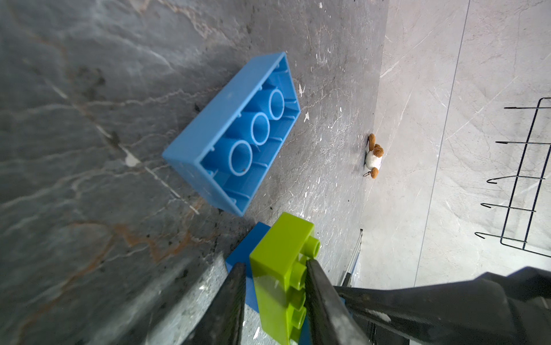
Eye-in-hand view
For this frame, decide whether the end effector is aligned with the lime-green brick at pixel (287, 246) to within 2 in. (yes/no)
yes
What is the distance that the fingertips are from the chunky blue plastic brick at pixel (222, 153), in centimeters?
6.3
